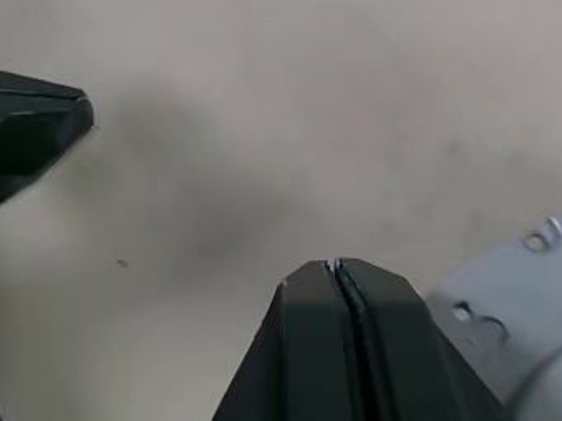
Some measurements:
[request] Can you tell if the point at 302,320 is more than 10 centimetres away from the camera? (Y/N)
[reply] N
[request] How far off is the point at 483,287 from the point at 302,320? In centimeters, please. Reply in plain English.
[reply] The point at 302,320 and the point at 483,287 sit about 3.5 centimetres from each other.
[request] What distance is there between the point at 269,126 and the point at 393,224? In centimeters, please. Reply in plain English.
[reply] The actual distance between the point at 269,126 and the point at 393,224 is close to 5.6 centimetres.
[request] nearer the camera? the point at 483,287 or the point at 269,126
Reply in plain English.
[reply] Of the point at 269,126 and the point at 483,287, the one nearer the lens is the point at 483,287.
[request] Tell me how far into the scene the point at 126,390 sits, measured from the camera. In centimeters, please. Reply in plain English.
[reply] The depth at the point at 126,390 is 17.5 centimetres.
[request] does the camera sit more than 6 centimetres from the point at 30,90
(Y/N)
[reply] Y
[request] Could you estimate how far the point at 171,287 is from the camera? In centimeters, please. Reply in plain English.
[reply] From the lens, the point at 171,287 is about 18.7 centimetres away.
